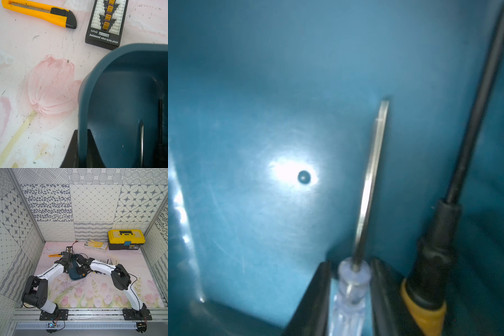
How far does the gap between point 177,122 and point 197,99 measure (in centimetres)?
1.5

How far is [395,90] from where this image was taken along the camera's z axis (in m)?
0.069

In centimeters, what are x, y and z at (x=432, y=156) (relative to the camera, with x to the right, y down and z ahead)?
(4.0, -0.5, 7.5)

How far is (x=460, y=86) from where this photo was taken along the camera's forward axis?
66 mm

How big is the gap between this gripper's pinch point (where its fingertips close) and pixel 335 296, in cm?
1.2

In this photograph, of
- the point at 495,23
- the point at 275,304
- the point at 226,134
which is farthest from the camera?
the point at 275,304

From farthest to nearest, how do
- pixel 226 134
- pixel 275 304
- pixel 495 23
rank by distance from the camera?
pixel 275 304 → pixel 226 134 → pixel 495 23

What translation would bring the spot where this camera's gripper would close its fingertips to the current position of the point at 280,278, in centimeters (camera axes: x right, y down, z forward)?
(-3.7, 0.7, 1.0)

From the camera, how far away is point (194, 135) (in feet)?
0.286

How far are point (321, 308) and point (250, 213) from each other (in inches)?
2.11

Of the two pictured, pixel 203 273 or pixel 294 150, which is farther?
pixel 203 273

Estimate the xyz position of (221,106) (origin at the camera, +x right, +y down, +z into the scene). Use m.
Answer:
(-0.047, -0.024, 0.081)

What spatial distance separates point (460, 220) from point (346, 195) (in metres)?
0.050

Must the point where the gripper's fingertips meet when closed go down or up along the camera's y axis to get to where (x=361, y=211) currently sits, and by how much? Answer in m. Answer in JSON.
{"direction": "up", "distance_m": 0.032}

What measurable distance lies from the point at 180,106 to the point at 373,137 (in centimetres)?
8.3

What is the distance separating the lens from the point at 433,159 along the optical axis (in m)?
0.076

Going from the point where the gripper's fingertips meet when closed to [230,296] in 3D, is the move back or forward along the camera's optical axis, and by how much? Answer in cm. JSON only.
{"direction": "forward", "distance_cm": 2.1}

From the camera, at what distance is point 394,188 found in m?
0.081

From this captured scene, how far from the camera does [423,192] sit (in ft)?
0.260

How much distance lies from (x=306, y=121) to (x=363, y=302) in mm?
79

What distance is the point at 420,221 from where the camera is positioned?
80mm

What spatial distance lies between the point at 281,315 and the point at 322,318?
54mm

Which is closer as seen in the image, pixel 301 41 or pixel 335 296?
pixel 301 41

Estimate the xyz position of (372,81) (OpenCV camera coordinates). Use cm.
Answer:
(1.4, -3.0, 7.0)

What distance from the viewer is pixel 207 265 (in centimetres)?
11.3

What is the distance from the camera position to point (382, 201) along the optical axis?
81 millimetres

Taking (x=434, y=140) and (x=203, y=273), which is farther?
(x=203, y=273)
